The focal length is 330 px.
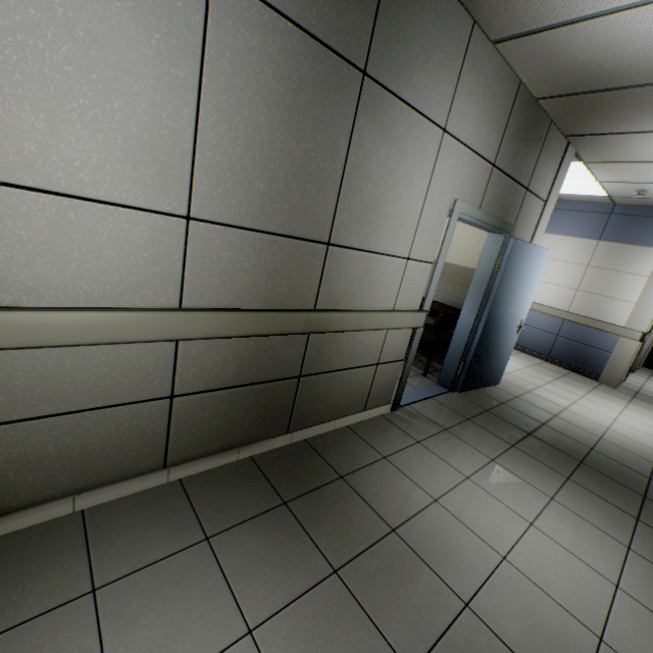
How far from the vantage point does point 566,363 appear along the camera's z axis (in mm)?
6828

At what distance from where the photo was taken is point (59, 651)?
1.23 meters

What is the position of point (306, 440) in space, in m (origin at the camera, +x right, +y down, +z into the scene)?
(-0.17, 0.96, 2.74)

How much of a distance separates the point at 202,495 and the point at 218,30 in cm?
242

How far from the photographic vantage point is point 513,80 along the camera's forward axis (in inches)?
113

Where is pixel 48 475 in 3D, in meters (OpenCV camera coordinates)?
(-1.38, 0.74, 1.62)

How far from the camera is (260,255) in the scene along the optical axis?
192 centimetres

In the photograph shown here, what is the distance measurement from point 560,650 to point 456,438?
1.75 meters

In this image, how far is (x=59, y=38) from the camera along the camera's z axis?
1.14 metres

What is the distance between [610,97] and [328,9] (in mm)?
2755

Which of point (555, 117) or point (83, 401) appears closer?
point (83, 401)

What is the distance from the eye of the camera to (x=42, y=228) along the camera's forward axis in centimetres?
129

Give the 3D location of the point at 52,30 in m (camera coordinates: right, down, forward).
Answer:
(-0.94, -1.02, 1.13)

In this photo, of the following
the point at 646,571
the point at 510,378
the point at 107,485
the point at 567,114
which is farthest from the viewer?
the point at 510,378

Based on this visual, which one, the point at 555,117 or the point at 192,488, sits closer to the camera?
the point at 192,488

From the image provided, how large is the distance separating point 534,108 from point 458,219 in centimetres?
130

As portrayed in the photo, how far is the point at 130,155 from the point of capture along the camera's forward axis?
138 cm

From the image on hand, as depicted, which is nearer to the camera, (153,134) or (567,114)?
(153,134)

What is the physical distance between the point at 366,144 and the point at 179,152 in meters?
1.19

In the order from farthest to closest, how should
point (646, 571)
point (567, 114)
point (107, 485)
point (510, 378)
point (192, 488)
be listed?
1. point (510, 378)
2. point (567, 114)
3. point (646, 571)
4. point (192, 488)
5. point (107, 485)

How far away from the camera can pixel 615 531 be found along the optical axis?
8.19 feet

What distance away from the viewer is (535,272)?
4.34 m

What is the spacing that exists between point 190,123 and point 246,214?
1.54ft
